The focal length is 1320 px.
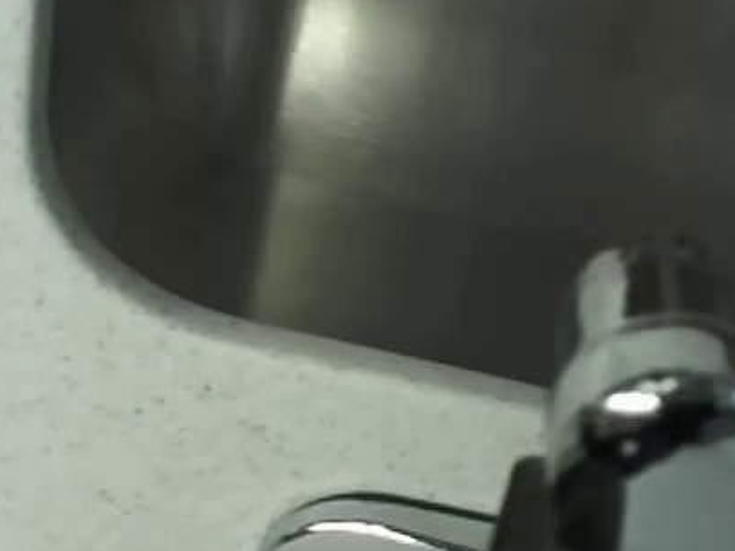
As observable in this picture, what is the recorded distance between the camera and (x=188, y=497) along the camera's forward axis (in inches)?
13.24

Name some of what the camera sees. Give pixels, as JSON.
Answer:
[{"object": "nozzle", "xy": [687, 546]}]

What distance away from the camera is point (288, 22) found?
16.48 inches

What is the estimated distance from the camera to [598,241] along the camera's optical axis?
42.4 cm

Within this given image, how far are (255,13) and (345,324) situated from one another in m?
0.121

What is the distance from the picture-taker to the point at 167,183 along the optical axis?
36.3 centimetres

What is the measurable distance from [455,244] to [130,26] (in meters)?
0.105

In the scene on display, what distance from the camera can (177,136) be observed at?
388mm

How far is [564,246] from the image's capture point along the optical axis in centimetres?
41.7

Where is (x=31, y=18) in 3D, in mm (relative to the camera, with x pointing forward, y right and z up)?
(274, -61, 48)

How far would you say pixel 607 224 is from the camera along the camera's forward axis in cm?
42.5

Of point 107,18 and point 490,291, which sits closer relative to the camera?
point 107,18

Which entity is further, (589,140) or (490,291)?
(589,140)

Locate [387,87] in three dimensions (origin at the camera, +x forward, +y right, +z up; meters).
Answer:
(0.426, 0.007, 0.059)

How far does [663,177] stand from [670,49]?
0.136 feet

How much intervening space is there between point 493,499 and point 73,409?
0.323ft

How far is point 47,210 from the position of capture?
0.297 metres

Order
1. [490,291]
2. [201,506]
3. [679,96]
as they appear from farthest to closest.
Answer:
[679,96]
[490,291]
[201,506]
